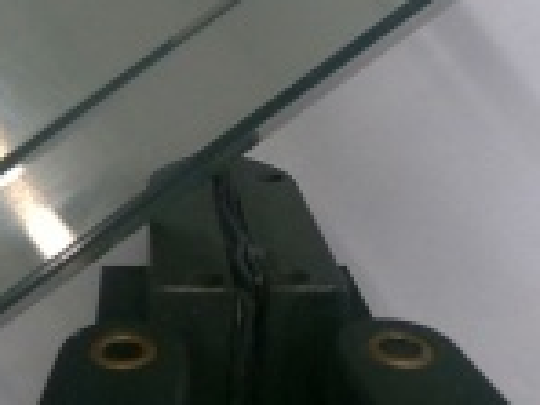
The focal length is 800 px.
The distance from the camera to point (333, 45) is 0.129 meters.
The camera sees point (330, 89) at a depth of 0.127 meters.
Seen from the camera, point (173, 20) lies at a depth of 0.123 meters.
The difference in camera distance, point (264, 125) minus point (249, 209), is 0.025 meters.
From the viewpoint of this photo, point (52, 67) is 0.115 meters away.
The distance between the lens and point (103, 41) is 0.119 meters.
